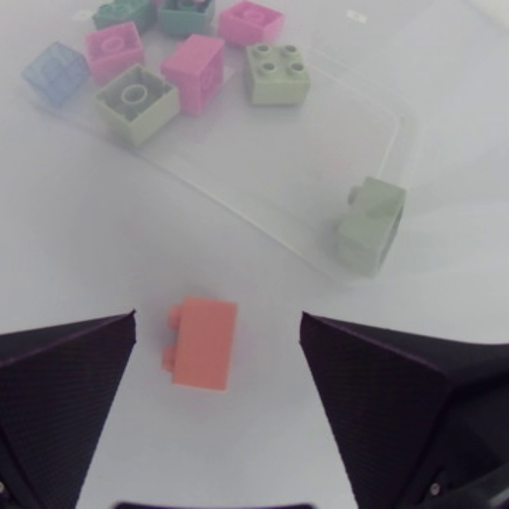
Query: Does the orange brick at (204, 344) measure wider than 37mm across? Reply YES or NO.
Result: NO
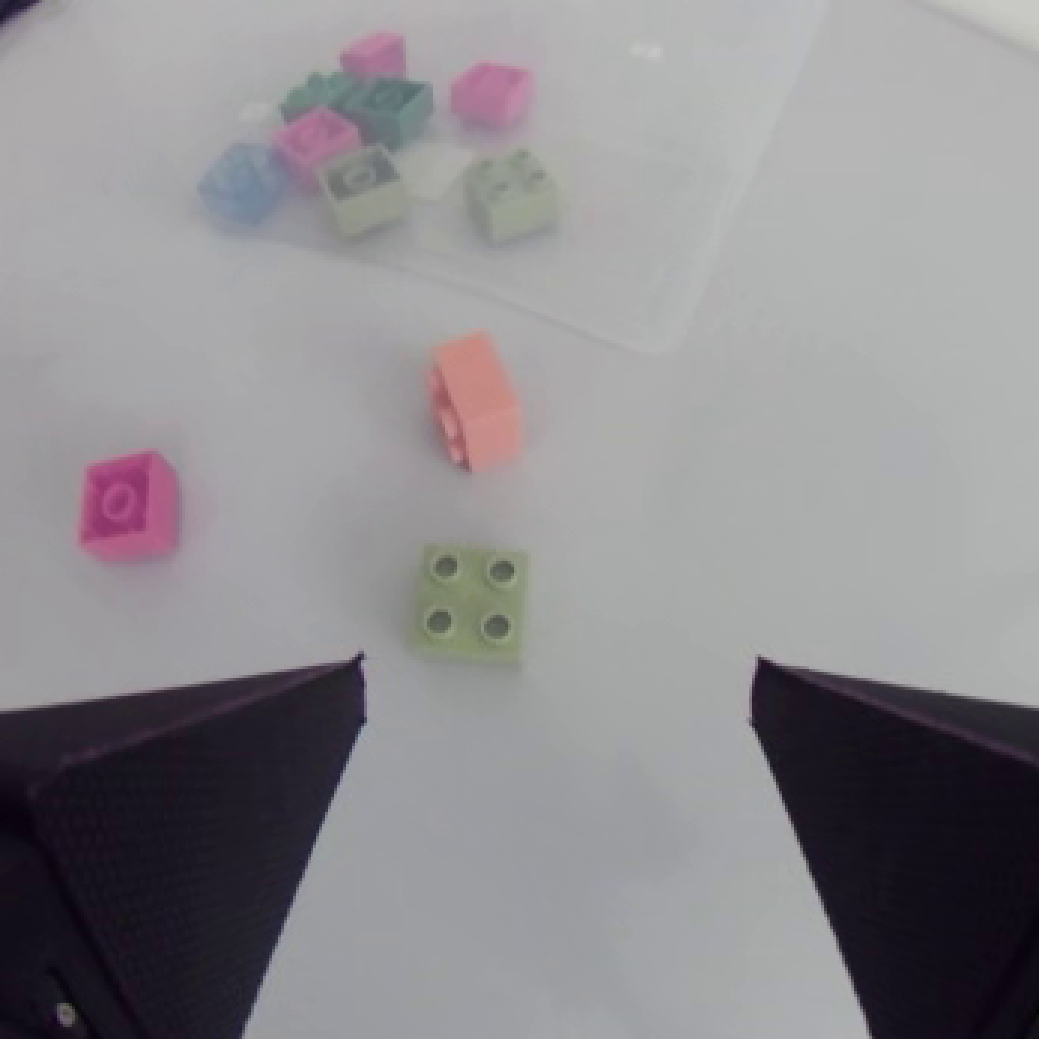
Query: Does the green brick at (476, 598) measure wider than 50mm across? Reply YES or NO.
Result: NO
